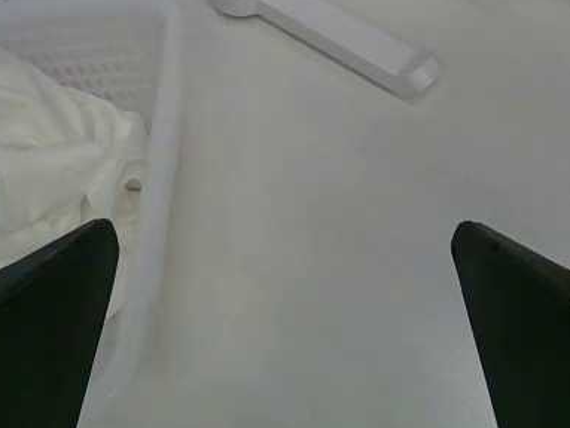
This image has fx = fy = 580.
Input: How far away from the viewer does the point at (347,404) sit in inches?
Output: Close to 14.0 inches.
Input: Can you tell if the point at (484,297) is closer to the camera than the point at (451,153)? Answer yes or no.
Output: yes
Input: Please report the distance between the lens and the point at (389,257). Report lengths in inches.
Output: Roughly 14.9 inches.
